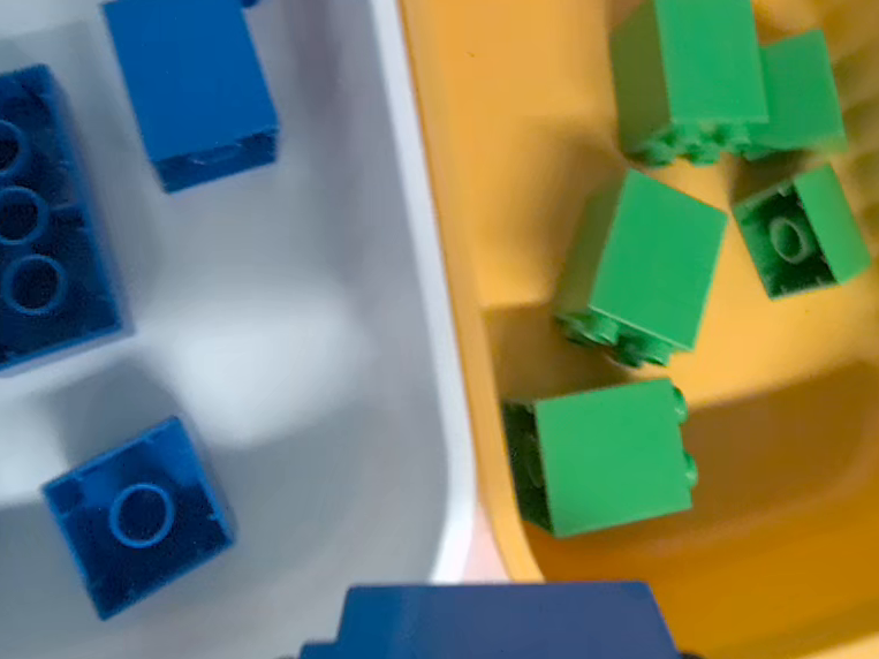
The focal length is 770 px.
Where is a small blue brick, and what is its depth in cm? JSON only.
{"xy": [137, 508], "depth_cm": 17.9}
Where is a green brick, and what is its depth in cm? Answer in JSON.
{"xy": [598, 451], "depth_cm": 19.4}
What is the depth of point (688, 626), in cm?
18.7
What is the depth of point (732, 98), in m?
0.218
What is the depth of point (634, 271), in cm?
20.2
